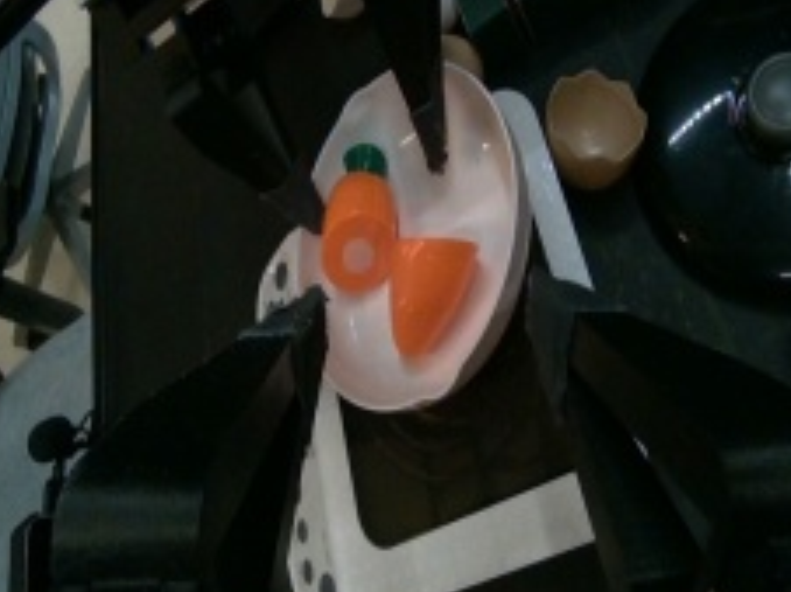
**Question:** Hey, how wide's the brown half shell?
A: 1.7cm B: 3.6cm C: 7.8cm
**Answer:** B

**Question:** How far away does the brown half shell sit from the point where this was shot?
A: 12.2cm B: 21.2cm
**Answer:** B

